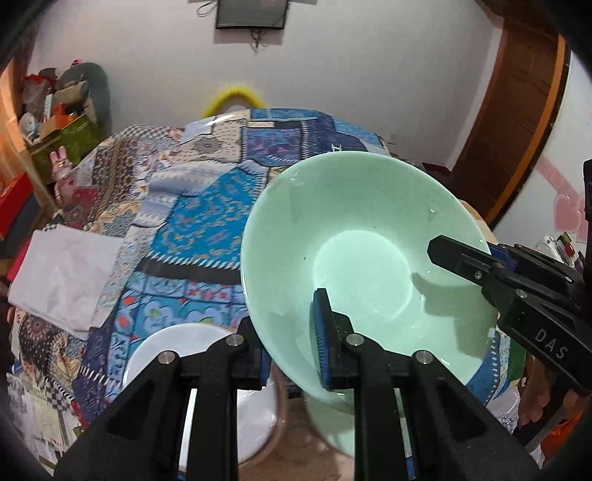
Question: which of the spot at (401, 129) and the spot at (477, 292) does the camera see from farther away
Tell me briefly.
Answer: That would be the spot at (401, 129).

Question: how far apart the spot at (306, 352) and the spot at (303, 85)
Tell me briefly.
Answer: About 155.6 cm.

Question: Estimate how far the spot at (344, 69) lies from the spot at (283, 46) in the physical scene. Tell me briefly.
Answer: approx 43.1 cm

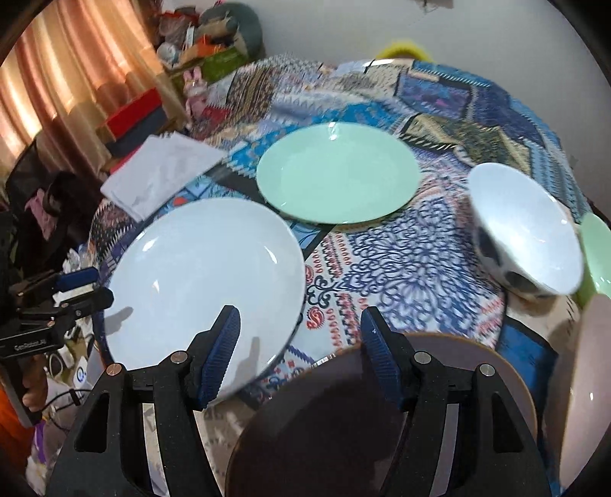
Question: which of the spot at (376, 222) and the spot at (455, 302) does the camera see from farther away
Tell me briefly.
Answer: That would be the spot at (376, 222).

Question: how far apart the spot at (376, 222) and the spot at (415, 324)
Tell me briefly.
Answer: About 10.3 cm.

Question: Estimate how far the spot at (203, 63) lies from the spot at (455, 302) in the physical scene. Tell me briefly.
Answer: approx 150.6 cm

